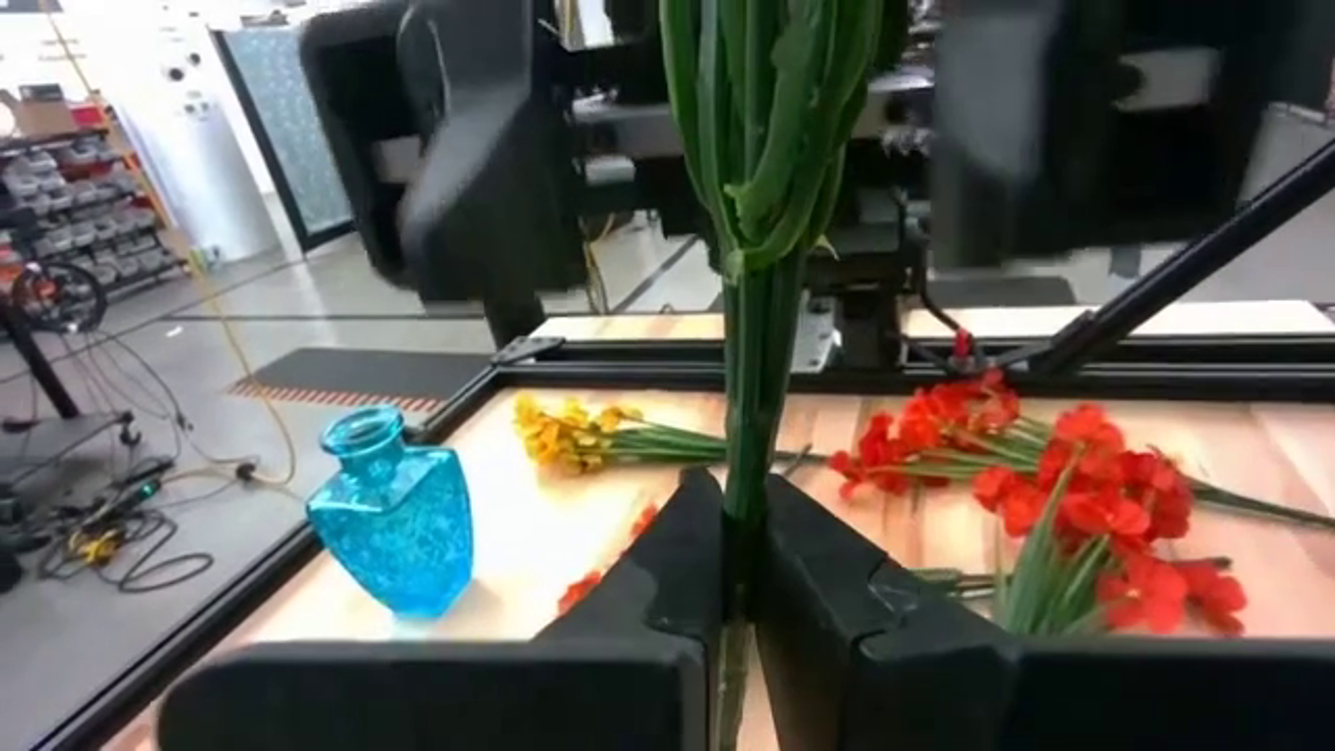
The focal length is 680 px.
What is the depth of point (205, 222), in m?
4.913
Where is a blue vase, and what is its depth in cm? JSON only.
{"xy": [386, 512], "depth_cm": 37.4}
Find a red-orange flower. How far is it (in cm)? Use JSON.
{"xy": [1142, 593], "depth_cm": 31.2}
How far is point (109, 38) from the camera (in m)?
4.295
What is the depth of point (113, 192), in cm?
454.5
